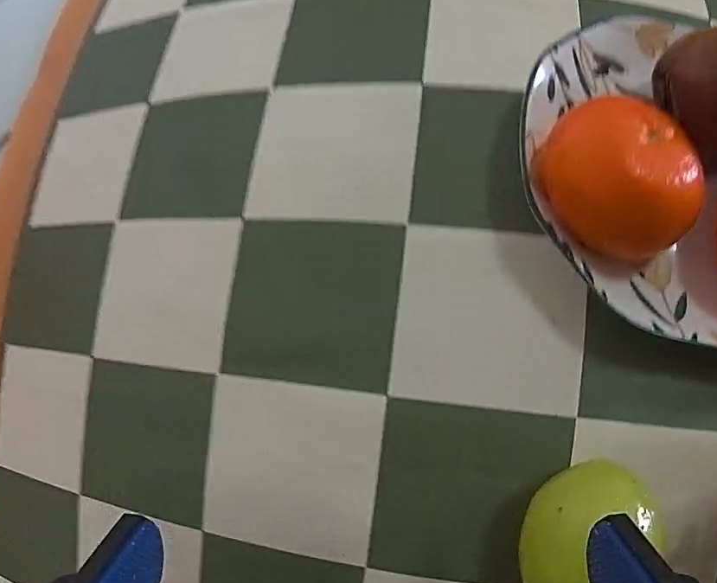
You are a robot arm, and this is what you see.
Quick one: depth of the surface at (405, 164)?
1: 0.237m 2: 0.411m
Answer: 1
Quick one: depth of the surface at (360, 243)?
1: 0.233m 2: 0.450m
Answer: 1
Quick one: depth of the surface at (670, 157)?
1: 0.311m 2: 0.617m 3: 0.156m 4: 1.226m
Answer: 3
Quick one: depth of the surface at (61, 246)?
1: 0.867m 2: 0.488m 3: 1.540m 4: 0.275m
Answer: 4
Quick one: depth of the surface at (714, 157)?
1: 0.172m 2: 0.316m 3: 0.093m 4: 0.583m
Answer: 1
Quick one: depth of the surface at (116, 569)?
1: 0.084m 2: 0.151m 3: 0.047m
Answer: 1
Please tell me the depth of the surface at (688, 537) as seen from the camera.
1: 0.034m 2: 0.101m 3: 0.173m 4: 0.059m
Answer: 3
